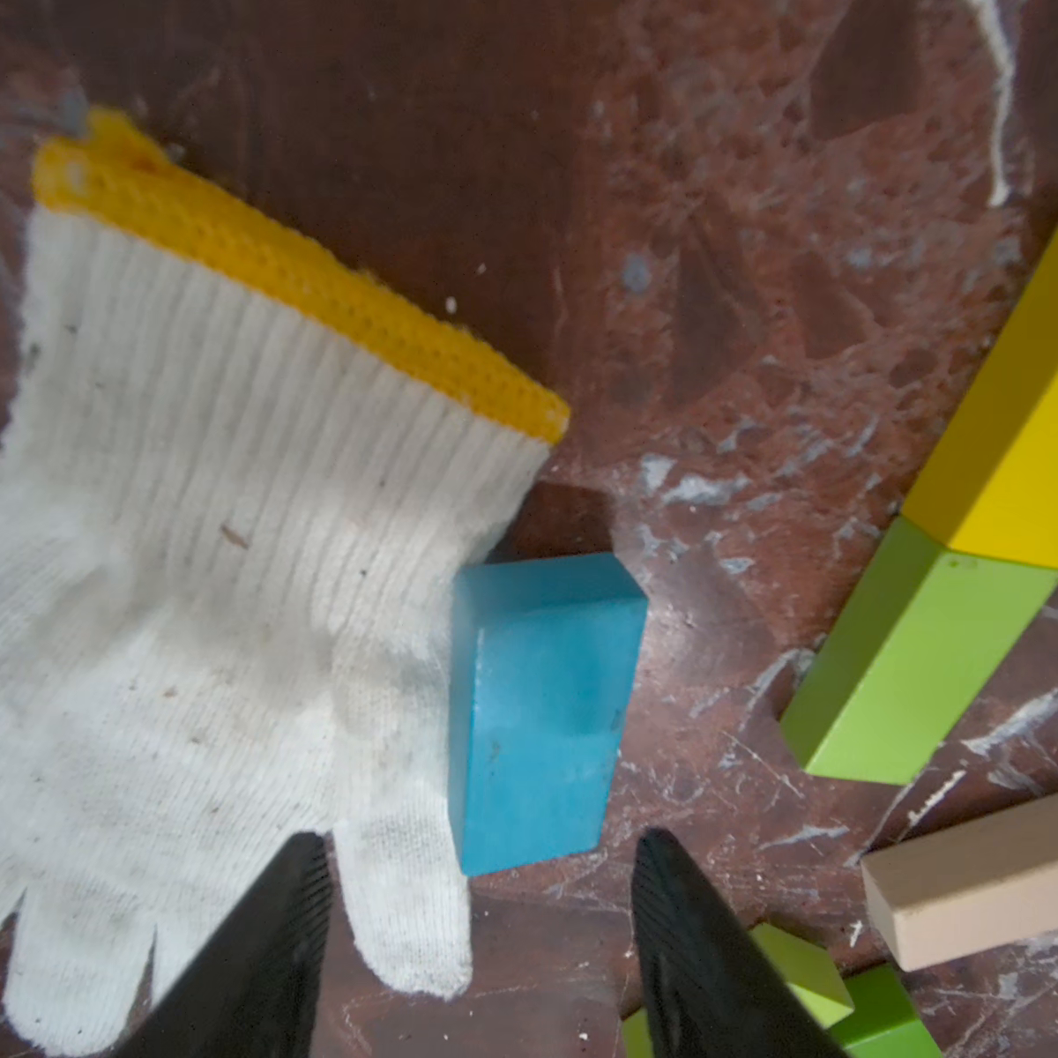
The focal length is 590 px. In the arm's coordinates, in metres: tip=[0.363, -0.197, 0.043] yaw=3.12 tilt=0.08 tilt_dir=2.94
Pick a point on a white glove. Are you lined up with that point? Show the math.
White glove: at (115, 640)
Spot straight below the gripper: (475, 787)
Gap right in the image ≈ -0.060 m
Gap up in the image ≈ 0.028 m
Image right, in the arm's axes = (cos(yaw), sin(yaw)) = (cos(3.12), sin(3.12)) = (-1.000, 0.022)
Image up, in the arm's axes = (-sin(yaw), cos(yaw)) = (-0.022, -1.000)
Move = gap right · image right + gap up · image up = -0.060 · (-1.000, 0.022) + 0.028 · (-0.022, -1.000) = (0.059, -0.029) m
New position = tip + move = (0.363, -0.197) + (0.059, -0.029) = (0.422, -0.226) m
Distance to move = √(0.059² + (-0.029)²) = 0.066 m
Lined up (within 0.02 m)? 0.066 ≥ 0.02, so no
